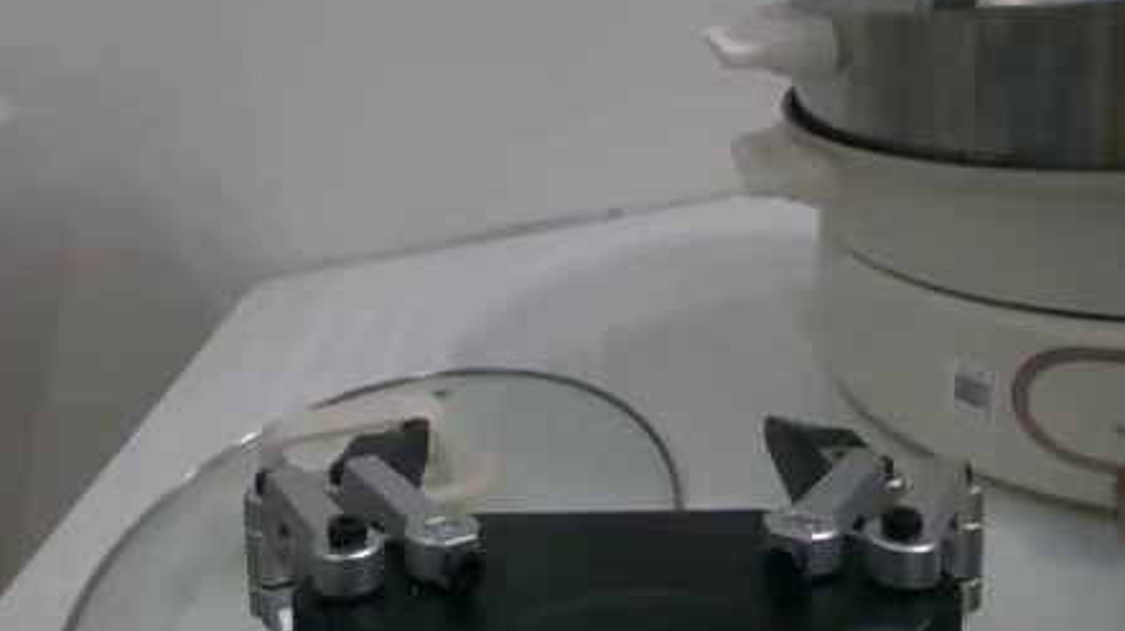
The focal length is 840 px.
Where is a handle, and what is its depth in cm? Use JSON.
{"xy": [782, 41], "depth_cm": 34.6}
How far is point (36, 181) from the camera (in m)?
0.74
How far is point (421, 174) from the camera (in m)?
0.74
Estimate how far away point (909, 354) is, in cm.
35.4
